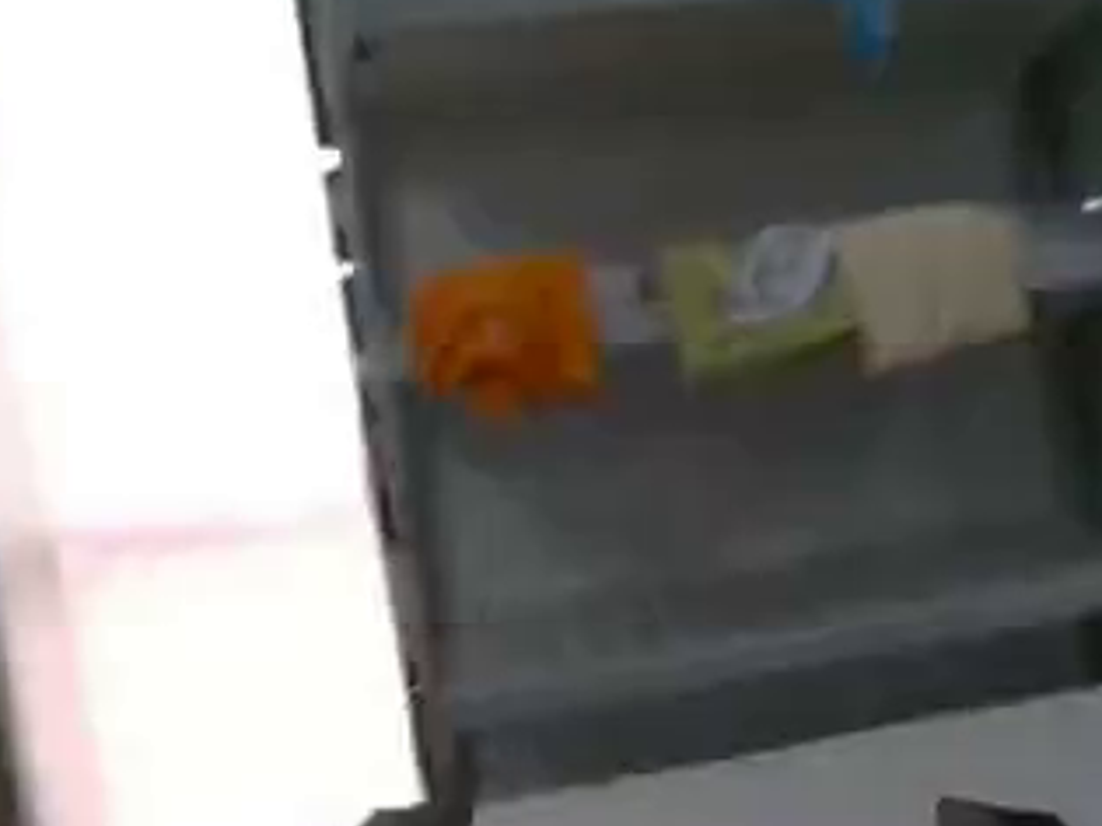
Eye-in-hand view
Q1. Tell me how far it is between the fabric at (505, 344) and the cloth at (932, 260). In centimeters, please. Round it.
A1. 46 cm

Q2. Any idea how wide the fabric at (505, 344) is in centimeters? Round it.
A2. 19 cm

